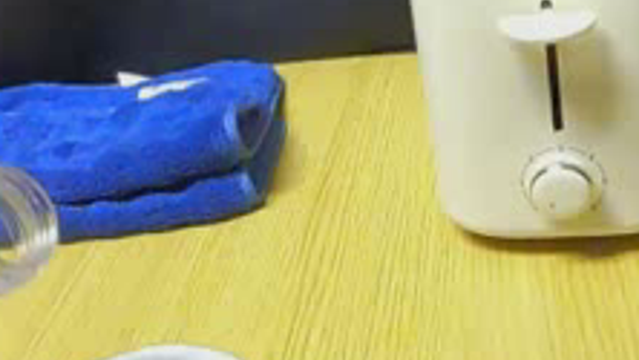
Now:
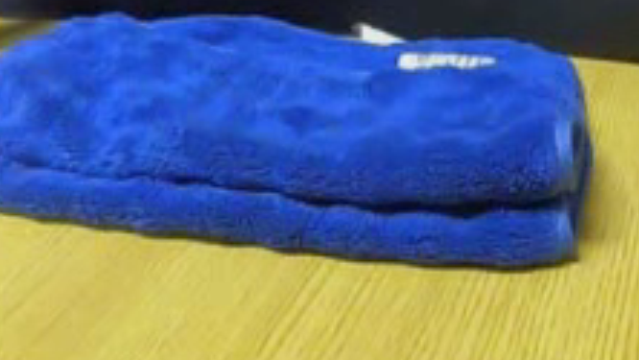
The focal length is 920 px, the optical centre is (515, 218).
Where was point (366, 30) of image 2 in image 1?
[122, 77]
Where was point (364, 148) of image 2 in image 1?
[104, 159]
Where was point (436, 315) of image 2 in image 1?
[166, 261]
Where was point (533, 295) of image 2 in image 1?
[232, 234]
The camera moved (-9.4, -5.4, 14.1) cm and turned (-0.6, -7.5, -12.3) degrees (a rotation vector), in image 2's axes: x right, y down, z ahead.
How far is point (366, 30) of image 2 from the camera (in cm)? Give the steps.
In image 1: (122, 77)
Lens distortion: too large to triangulate
Depth by eye ≈ 58.3 cm
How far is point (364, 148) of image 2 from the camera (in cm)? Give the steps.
In image 1: (104, 159)
Lens distortion: too large to triangulate
Depth by eye ≈ 37.5 cm
